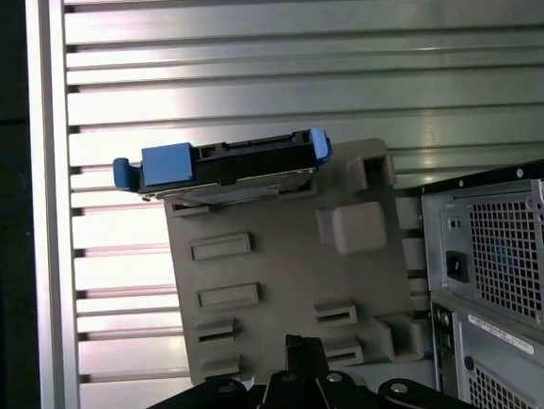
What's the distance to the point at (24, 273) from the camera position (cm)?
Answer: 116 centimeters
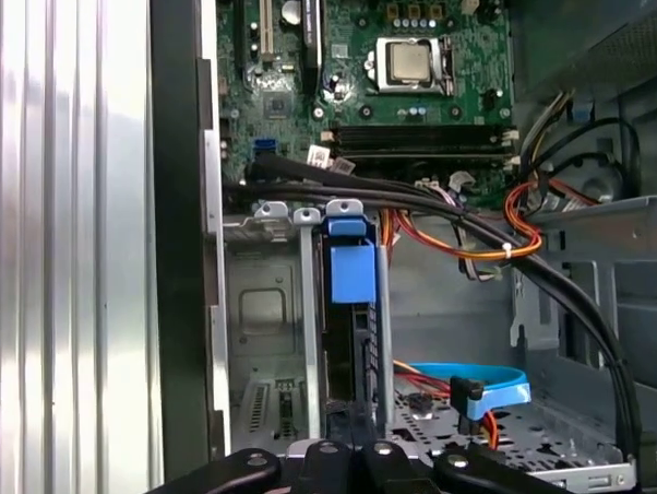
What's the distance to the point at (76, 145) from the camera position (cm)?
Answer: 34 centimeters
